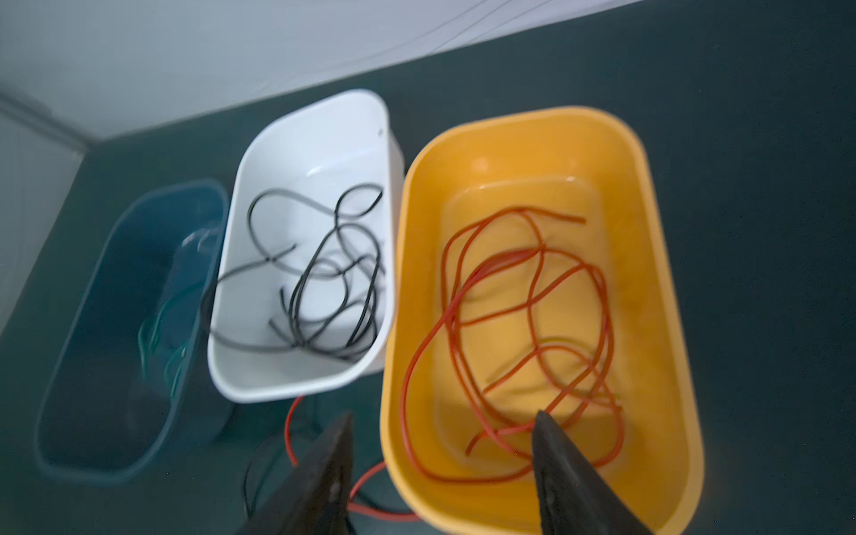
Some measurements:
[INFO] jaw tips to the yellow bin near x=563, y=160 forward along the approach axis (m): 0.192
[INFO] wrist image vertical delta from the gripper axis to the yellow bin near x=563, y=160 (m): 0.043 up
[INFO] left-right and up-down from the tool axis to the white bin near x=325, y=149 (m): 0.123 to the left; 0.039 up
